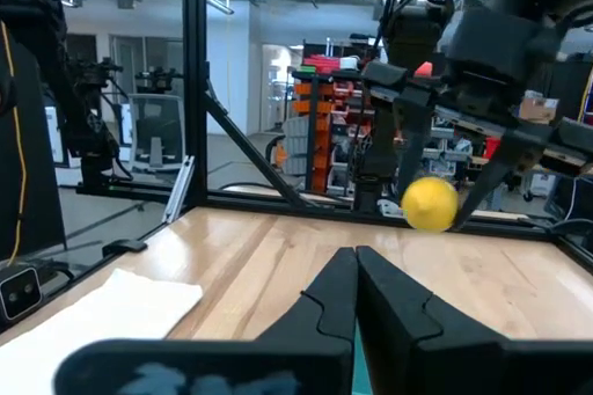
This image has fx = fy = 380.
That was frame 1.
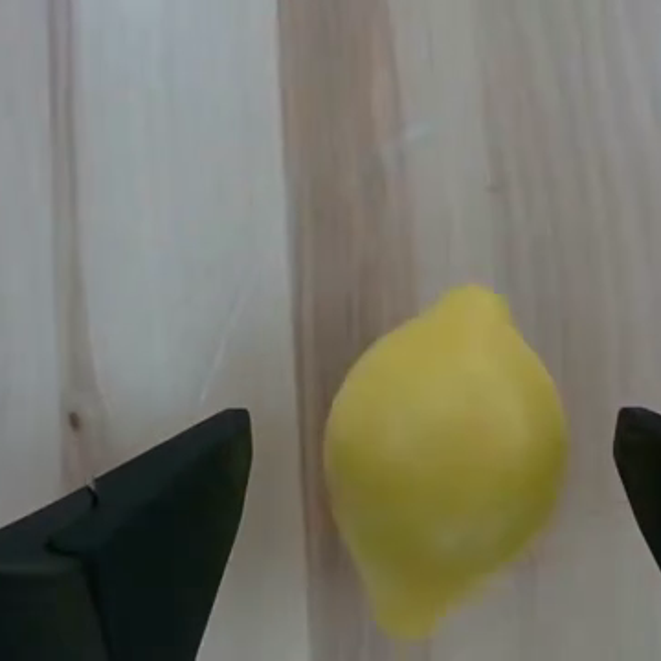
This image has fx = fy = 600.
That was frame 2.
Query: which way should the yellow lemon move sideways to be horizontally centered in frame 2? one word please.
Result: left
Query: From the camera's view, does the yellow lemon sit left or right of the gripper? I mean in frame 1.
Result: right
